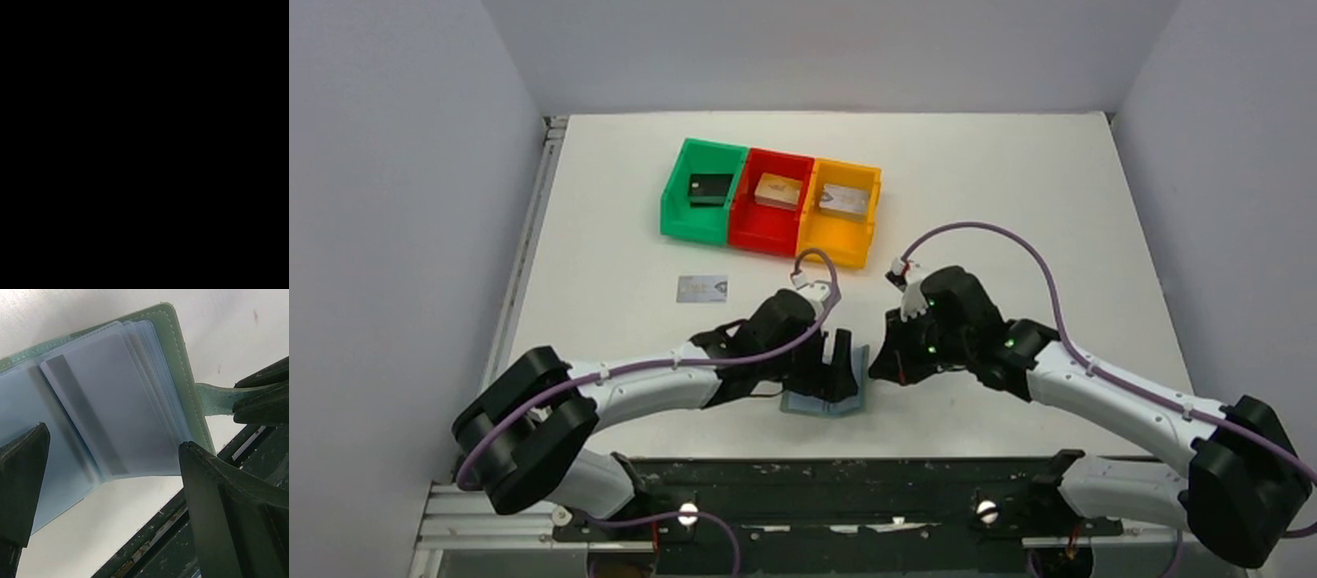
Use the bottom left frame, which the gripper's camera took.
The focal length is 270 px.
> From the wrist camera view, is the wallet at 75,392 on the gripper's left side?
Yes
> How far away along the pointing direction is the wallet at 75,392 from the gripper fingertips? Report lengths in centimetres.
2.6 centimetres
